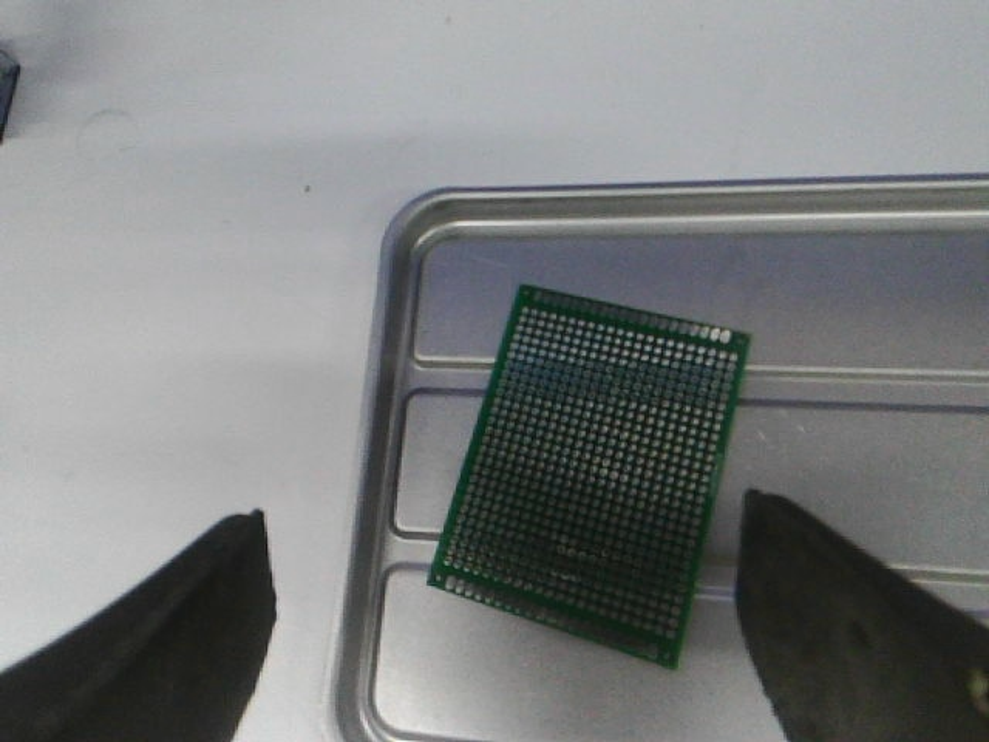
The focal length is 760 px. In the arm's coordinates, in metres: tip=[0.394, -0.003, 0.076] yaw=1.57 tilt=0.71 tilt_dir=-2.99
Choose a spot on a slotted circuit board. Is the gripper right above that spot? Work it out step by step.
Slotted circuit board: pixel (575, 529)
Spot straight below the gripper: (546, 584)
Error right in the image: about 0.007 m
Error up in the image: about 0.013 m
Image right, in the arm's axes = (cos(yaw), sin(yaw)) = (cos(1.57), sin(1.57)) = (0.001, 1.000)
Image up, in the arm's axes = (-sin(yaw), cos(yaw)) = (-1.000, 0.001)
Move = error right * image right + error up * image up = 0.007 * (0.001, 1.000) + 0.013 * (-1.000, 0.001) = (-0.013, 0.007) m
Goal = tip + move = (0.394, -0.003) + (-0.013, 0.007) = (0.381, 0.004) m
Length of the move = sqrt((-0.013)^2 + 0.007^2) = 0.015 m
Lined up (within 0.02 m)? 0.015 < 0.02, so yes
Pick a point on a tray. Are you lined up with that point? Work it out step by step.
Tray: pixel (853, 279)
Spot straight below the gripper: (546, 584)
Error right in the image: about 0.081 m
Error up in the image: about 0.072 m
Image right, in the arm's axes = (cos(yaw), sin(yaw)) = (cos(1.57), sin(1.57)) = (0.001, 1.000)
Image up, in the arm's axes = (-sin(yaw), cos(yaw)) = (-1.000, 0.001)
Move = error right * image right + error up * image up = 0.081 * (0.001, 1.000) + 0.072 * (-1.000, 0.001) = (-0.072, 0.081) m
Goal = tip + move = (0.394, -0.003) + (-0.072, 0.081) = (0.322, 0.078) m
Length of the move = sqrt((-0.072)^2 + 0.081^2) = 0.108 m
Lined up (within 0.02 m)? 0.108 >= 0.02, so no
